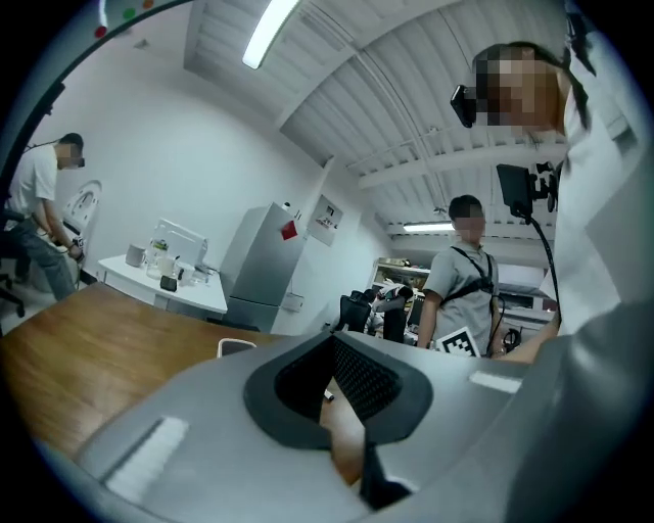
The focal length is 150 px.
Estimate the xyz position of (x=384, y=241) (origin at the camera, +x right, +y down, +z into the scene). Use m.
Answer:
(1.362, -0.407, 3.592)

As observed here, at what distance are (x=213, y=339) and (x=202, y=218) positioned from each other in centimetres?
147.5

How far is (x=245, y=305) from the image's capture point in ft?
3.778

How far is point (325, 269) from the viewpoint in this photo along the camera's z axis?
2.186m

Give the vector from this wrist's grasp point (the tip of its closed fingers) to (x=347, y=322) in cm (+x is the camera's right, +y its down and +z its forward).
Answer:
(26.1, 83.1, 191.4)

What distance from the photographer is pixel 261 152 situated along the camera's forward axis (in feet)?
5.300

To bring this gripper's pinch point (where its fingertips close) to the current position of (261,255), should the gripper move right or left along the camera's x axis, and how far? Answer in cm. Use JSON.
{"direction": "left", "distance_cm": 55.8}

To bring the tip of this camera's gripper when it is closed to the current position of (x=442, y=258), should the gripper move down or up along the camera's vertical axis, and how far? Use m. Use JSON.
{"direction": "up", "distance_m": 0.050}

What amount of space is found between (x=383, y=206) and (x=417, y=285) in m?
1.786

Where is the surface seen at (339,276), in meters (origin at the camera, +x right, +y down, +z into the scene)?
(0.179, 0.284, 2.408)

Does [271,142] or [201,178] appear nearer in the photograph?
[201,178]

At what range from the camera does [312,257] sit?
6.630 ft

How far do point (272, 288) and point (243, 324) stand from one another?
0.398 metres

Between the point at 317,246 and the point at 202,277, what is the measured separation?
4.624 feet

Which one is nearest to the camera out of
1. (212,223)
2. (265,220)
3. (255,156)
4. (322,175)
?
(265,220)

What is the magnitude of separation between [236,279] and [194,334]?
0.772 metres

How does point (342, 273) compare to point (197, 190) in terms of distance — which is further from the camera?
point (342, 273)

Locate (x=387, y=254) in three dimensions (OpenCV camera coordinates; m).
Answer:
(1.498, -0.088, 3.742)

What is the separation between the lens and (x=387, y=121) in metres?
1.373

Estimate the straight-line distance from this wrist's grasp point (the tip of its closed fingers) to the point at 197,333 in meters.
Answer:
0.527

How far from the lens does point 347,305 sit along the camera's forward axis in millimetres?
2104

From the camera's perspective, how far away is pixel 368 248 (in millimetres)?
3119

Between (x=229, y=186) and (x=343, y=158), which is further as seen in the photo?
(x=343, y=158)

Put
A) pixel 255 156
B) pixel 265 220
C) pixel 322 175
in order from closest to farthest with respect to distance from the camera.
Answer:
pixel 265 220, pixel 255 156, pixel 322 175

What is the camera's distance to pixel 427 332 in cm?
61.7

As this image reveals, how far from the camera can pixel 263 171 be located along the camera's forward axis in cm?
166.6

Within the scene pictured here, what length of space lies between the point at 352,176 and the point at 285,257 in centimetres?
188.2
